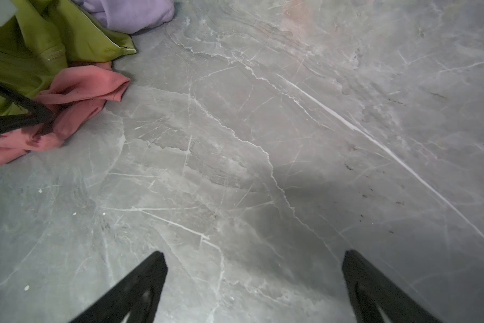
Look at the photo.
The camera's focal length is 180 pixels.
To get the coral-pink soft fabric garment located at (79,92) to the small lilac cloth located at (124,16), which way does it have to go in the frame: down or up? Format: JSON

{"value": "up"}

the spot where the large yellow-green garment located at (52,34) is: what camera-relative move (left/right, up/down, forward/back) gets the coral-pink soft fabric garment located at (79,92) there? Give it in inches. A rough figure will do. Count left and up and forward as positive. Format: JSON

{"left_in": 2, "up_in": 3, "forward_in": 0}

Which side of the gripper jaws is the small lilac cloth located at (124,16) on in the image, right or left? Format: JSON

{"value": "left"}

